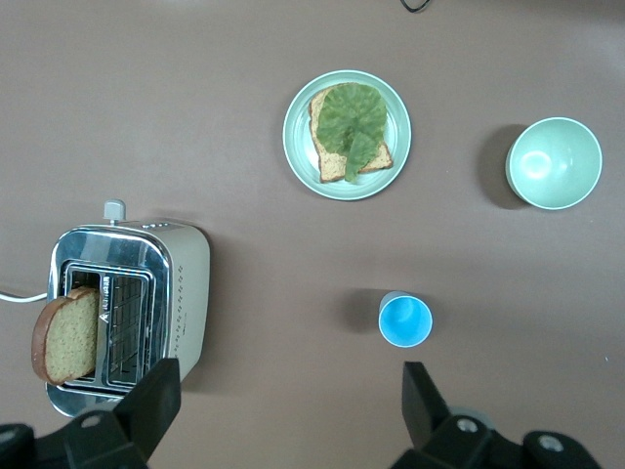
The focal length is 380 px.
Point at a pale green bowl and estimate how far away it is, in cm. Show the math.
Location: (554, 158)
Opposite edges: (523, 132), (586, 195)
Span in pixels = sqrt((586 - 523)**2 + (195 - 132)**2) = 89 px
Physical span ~ 13.1 cm
Distance from the camera = focal length * physical span / span in pixels = 380 * 13.1 / 89 = 55.9 cm
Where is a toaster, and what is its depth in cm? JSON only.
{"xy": [148, 268], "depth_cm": 45.7}
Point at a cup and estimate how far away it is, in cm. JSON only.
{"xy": [404, 321], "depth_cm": 60.7}
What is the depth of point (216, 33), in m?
0.60
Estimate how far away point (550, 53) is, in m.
0.59
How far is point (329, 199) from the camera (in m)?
0.62
